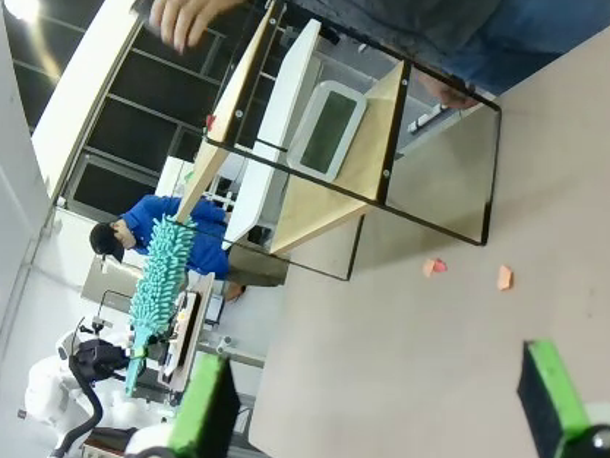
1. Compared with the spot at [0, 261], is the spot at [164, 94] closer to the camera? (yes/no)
No.
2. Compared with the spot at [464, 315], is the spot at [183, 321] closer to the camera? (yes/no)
No.
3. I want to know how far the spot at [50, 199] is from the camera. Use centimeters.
505
